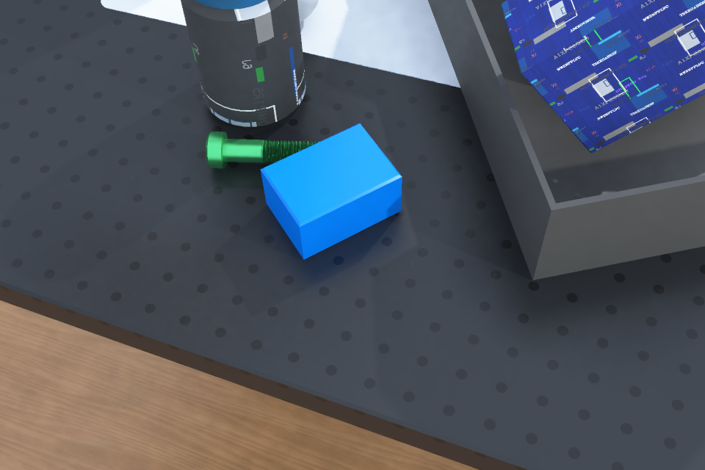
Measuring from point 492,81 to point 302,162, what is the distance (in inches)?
5.12

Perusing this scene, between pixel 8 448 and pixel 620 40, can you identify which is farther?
pixel 8 448

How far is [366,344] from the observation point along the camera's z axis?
54.6 cm

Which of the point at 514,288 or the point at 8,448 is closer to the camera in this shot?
the point at 514,288

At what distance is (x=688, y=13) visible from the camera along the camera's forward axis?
1.575 ft

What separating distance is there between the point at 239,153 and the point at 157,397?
33.04 inches

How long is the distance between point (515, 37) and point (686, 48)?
3.66 inches

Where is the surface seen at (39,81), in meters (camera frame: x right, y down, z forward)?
(-0.232, -0.114, 0.675)

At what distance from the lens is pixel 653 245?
56.3 centimetres

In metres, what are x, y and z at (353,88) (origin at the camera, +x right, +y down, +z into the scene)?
(0.001, -0.106, 0.662)

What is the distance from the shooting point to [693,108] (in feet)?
2.092

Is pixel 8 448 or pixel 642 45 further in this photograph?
pixel 8 448

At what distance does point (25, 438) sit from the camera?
4.371 ft

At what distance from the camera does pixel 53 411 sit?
4.446ft

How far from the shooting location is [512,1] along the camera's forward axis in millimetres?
536

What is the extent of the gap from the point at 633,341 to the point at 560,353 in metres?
0.045

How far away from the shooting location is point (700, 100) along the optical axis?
0.641m

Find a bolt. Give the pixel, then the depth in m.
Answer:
[247, 150], 0.608 m
